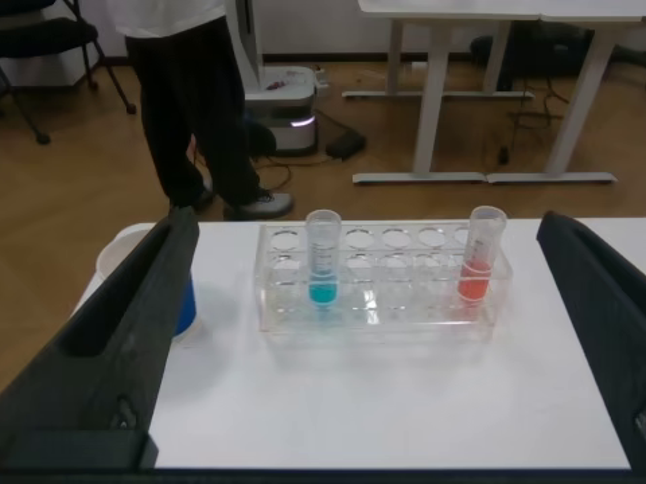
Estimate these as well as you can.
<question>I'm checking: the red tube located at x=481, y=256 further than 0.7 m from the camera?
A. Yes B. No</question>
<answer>B</answer>
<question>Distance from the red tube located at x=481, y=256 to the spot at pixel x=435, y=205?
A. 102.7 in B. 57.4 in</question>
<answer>B</answer>
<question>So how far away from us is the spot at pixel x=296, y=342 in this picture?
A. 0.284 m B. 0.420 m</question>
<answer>B</answer>
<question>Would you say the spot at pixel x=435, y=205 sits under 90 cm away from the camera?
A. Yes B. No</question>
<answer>B</answer>
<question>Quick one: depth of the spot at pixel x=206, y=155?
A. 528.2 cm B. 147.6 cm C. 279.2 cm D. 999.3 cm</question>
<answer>B</answer>
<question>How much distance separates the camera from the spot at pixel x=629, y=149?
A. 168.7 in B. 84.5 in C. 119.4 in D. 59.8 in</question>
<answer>B</answer>
